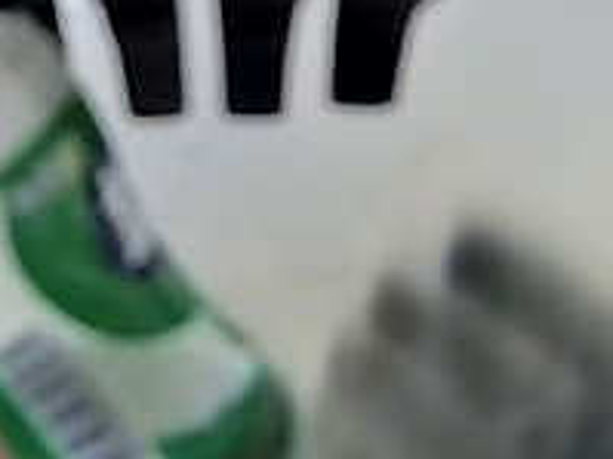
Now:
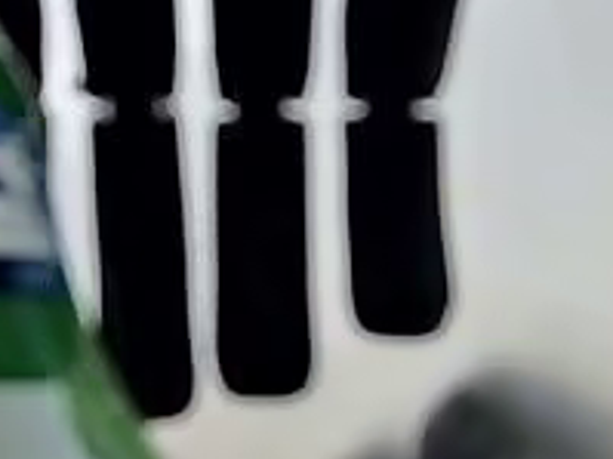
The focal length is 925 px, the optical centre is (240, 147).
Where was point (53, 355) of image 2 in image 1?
moved
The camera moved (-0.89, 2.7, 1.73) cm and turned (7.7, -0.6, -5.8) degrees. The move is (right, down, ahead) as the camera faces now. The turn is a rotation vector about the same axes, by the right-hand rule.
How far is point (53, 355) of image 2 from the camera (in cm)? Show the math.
Match in image 1: it moved, so can't triangulate
Depth by eye ≈ 11.3 cm
